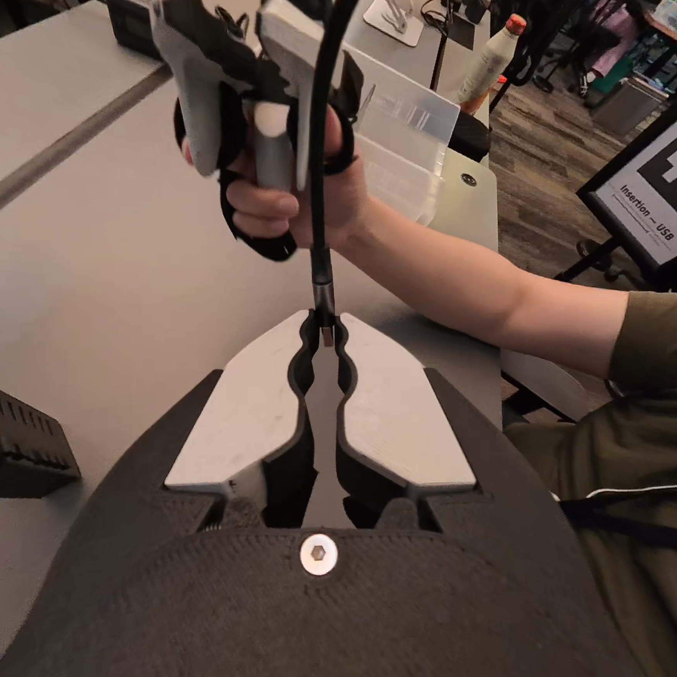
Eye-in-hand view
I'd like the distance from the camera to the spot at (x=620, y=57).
That's 124.7 in.
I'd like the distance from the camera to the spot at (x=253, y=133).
That's 7.3 in.
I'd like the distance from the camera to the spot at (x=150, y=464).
That's 2.6 in.
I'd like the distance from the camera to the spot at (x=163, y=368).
That's 11.0 in.
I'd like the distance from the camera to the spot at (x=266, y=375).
That's 3.6 in.
